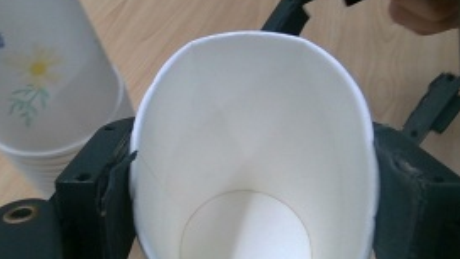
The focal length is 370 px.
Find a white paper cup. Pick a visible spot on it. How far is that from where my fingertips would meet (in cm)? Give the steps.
Where the fingertips would meet: pixel (254, 157), depth ≈ 11.2 cm
White paper cup: pixel (254, 171), depth ≈ 14.0 cm
Forward = object depth - fingertip depth = 14.0 - 11.2 = 2.8 cm
Right of the fingertips ≈ 0.3 cm
Down from the fingertips ≈ 0.6 cm
Distance = sqrt(forward^2 + right^2 + down^2) = sqrt(2.8^2 + 0.3^2 + 0.6^2) = 2.9 cm
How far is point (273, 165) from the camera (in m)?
0.135
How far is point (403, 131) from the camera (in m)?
0.158
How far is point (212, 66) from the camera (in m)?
0.109
